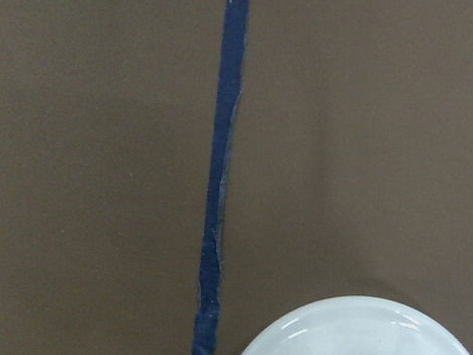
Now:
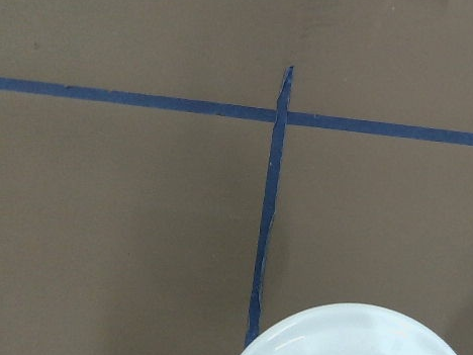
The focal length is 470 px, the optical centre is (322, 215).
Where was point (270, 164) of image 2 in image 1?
[229, 0]
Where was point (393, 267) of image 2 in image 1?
[461, 189]
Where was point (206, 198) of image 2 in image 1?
[112, 67]
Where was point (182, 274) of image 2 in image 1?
[73, 209]
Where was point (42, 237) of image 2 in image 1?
out of view
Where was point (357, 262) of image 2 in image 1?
[394, 181]
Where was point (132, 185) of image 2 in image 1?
out of view
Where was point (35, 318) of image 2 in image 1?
out of view
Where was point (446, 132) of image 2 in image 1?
out of view
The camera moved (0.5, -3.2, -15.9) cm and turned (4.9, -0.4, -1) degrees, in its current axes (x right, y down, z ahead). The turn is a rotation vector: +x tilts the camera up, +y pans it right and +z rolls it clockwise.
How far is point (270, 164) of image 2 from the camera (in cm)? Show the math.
Same point in image 1: (229, 0)
Lens distortion: small
Without the rotation = (229, 0) rotated by (-4.9, 0.4, 1) degrees = (239, 46)
Disparity in y = 46 - 164 = -118 px
Pixels from centre = 46 - 215 = -169 px
Depth = (focal length * move down - pixels from centre * move ahead) / disparity = (470 * (-3.2) - (-169) * (-15.9)) / (-118) = (-1504 - 2687.1) / (-118) = -4191.1 / (-118) = 35.5 cm
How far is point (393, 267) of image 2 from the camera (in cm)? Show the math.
Same point in image 1: (461, 189)
Lens distortion: small
Without the rotation = (461, 189) rotated by (-4.9, 0.4, 1) degrees = (465, 232)
Disparity in x = 465 - 393 = 72 px
Pixels from centre = 465 - 322 = 143 px
Depth = (focal length * move right - pixels from centre * move ahead) / disparity = (470 * 0.5 - 143 * (-15.9)) / 72 = (235 - (-2273.7)) / 72 = 2508.7 / 72 = 34.8 cm
